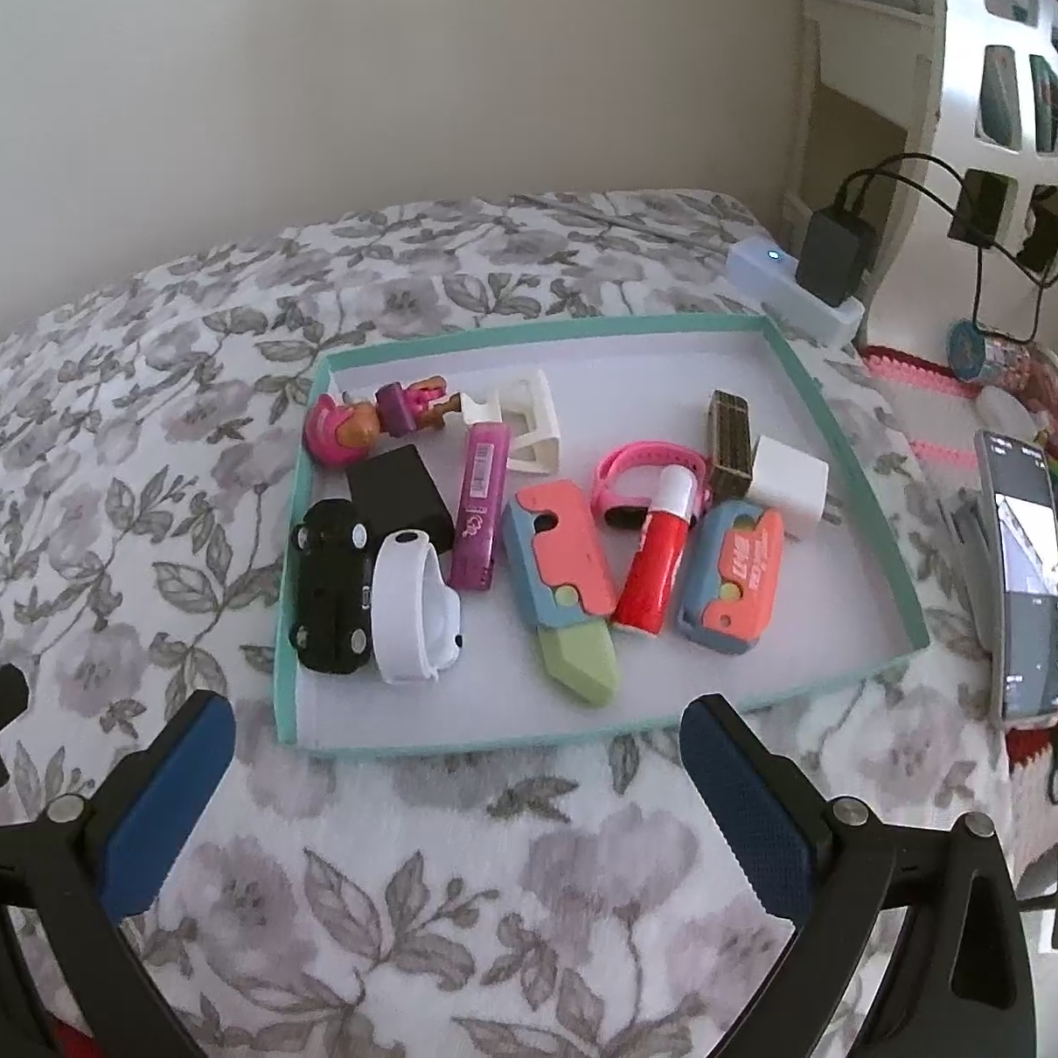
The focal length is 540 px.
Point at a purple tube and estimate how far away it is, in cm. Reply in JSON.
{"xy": [481, 504], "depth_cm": 23.9}
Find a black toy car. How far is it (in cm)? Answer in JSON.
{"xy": [331, 599], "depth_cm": 21.4}
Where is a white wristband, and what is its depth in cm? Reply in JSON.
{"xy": [417, 611], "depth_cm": 19.5}
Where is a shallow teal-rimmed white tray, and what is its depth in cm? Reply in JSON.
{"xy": [702, 682], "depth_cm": 20.5}
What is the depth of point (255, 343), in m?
0.378
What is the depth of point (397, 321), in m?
0.362
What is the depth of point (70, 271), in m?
0.516
